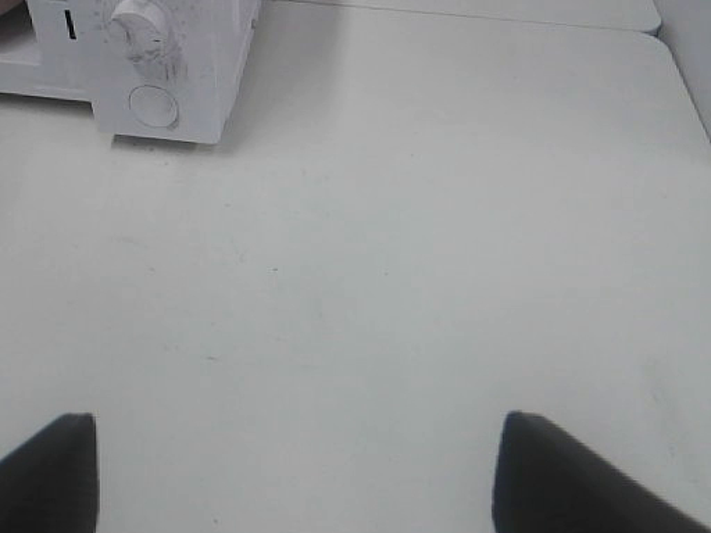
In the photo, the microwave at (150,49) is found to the left of the gripper.
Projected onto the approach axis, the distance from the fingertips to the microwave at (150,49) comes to thirty-seven centimetres.
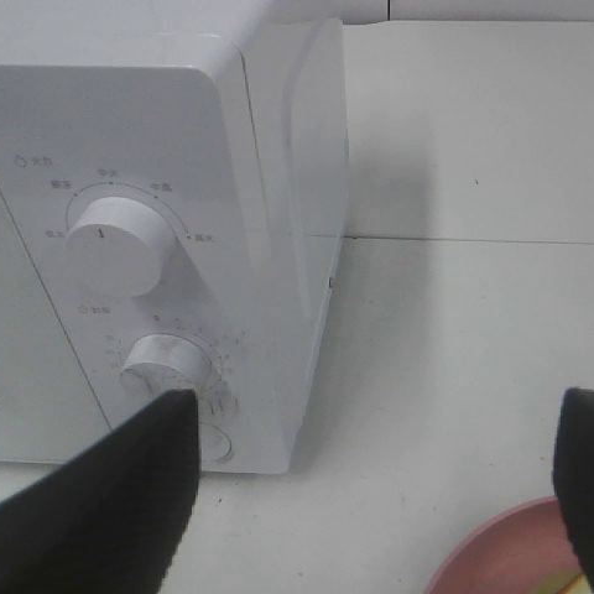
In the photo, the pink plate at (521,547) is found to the right of the gripper.
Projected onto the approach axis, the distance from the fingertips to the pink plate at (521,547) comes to fourteen centimetres.
